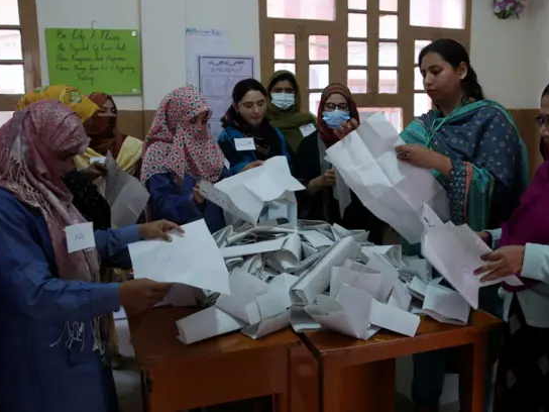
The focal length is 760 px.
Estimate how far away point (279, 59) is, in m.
5.255
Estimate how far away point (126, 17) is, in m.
4.823
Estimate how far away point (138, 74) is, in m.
4.883
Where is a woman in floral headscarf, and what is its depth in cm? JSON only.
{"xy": [182, 161], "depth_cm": 327.7}
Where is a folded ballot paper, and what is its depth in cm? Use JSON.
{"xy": [387, 177], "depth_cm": 282.4}
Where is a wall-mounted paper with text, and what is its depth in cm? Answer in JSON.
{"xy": [95, 60], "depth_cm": 478.0}
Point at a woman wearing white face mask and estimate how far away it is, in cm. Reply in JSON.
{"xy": [324, 173], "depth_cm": 382.8}
